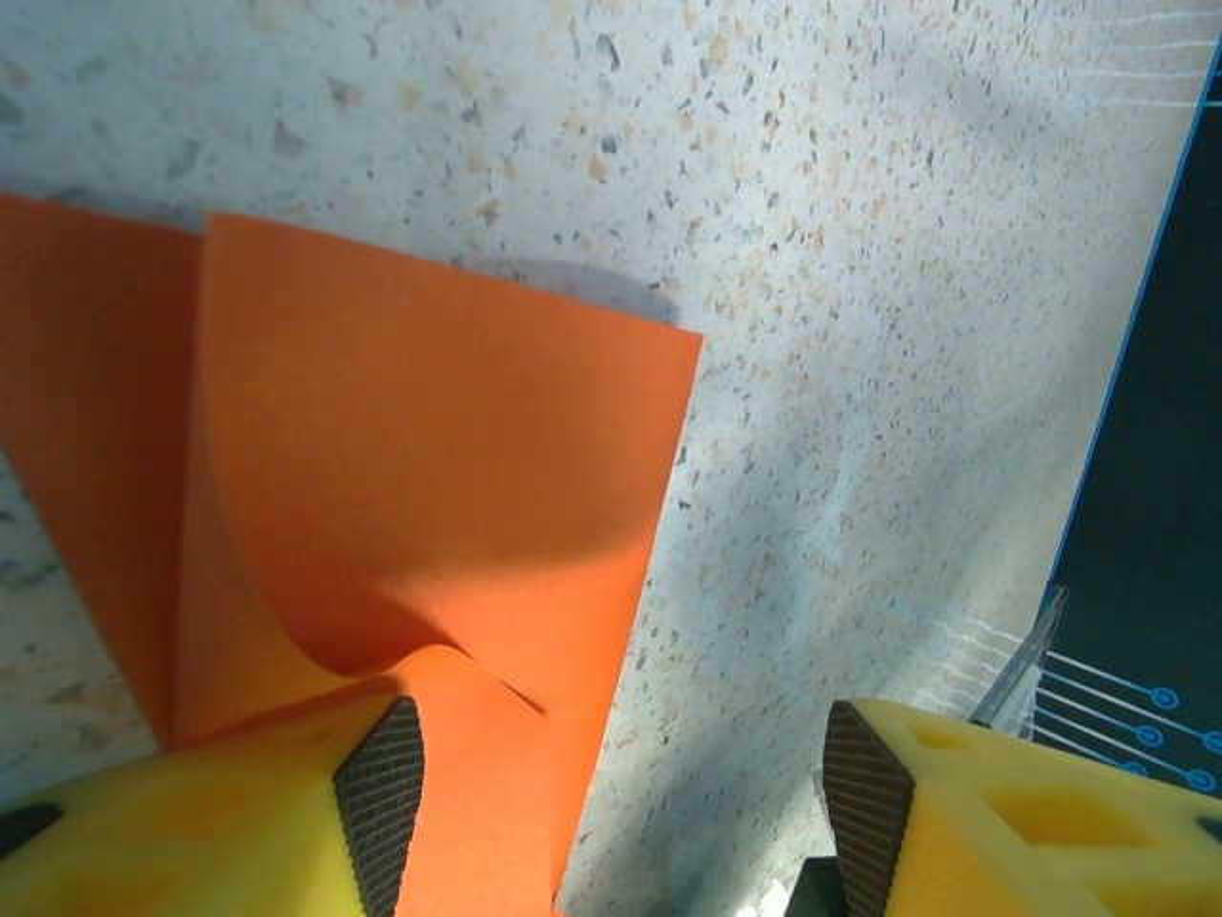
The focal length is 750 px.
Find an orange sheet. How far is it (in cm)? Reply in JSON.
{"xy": [422, 457], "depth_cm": 8.4}
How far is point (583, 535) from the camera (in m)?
0.109
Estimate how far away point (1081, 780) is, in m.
0.068
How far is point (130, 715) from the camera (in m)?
0.070
